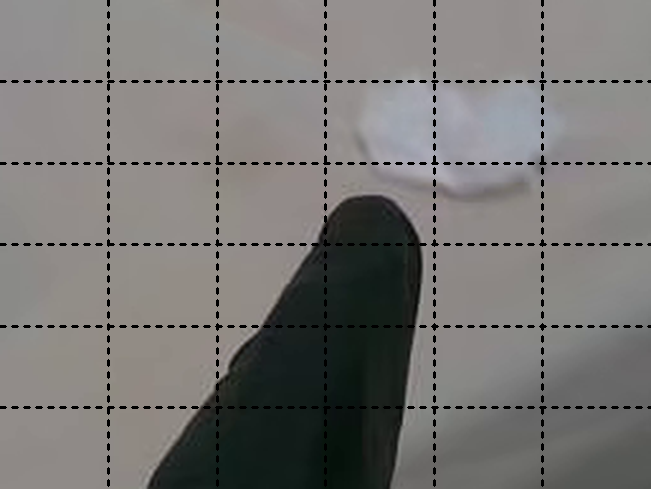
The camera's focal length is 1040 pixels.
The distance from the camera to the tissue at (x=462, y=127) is 36.5 centimetres.
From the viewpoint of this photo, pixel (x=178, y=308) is 34.0 centimetres away.
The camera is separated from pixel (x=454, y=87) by 37.8 centimetres.
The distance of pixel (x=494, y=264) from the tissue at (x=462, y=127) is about 5.7 centimetres.
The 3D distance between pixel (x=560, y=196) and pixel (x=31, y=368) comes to 17.5 centimetres.
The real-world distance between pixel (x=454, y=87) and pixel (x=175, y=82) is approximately 10.5 centimetres.
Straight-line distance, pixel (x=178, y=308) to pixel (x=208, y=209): 3.9 centimetres.
